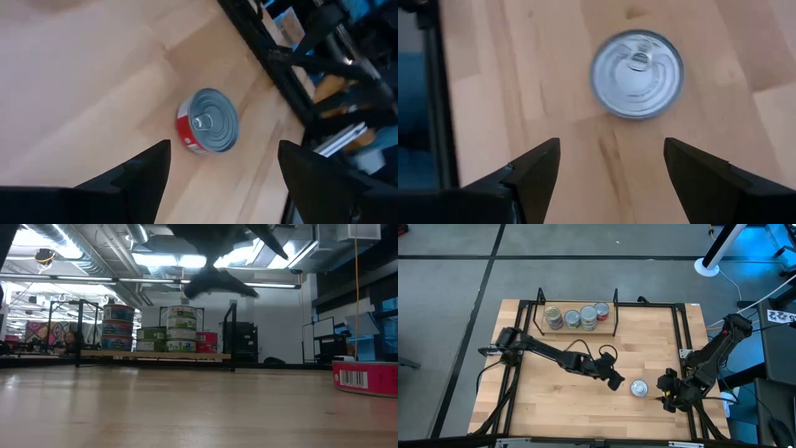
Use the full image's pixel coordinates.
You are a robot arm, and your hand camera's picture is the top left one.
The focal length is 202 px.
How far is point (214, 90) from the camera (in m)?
0.28
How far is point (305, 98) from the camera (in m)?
0.49
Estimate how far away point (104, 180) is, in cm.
6.3
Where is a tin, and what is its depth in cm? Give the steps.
Pixel: (208, 121)
Edges: (207, 88), (207, 152)
Size in pixels = 152 − 88 = 64 px
Physical size ≈ 8.5 cm
Depth = focal length × physical size ÷ size in pixels = 202 × 8.5 ÷ 64 = 26.8 cm
